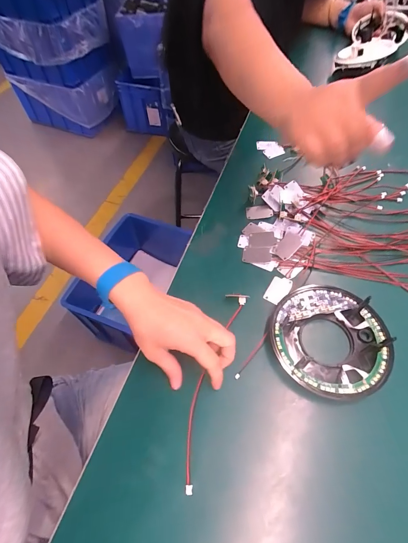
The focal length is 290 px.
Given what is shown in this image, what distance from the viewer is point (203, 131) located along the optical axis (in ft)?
4.254

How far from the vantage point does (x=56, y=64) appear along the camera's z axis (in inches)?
57.25

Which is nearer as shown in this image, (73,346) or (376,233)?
(376,233)

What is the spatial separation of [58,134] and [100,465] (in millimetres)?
2027

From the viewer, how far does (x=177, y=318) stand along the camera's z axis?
294 millimetres

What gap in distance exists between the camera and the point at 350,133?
278 millimetres

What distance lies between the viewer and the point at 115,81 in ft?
5.172

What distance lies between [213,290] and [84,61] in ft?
5.369

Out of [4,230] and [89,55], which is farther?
[89,55]

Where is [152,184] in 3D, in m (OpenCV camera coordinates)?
(-0.287, -0.485, 1.599)

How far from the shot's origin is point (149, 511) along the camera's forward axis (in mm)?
261

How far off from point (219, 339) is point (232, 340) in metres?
0.016

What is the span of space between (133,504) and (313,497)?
1.173ft

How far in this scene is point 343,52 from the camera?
2.176 feet

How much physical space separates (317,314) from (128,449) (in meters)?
0.256

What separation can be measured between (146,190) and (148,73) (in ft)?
2.103

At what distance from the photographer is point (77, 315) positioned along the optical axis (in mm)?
1025

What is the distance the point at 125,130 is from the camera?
177.1cm

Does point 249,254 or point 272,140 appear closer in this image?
point 249,254

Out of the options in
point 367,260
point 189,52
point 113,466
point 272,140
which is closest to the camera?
point 113,466

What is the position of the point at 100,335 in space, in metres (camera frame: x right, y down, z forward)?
(-0.375, 0.233, 1.040)

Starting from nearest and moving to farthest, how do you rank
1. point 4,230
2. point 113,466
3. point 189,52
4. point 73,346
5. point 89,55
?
point 4,230 → point 113,466 → point 189,52 → point 73,346 → point 89,55

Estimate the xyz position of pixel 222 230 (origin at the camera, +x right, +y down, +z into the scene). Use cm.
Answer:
(2.7, -6.2, 43.5)
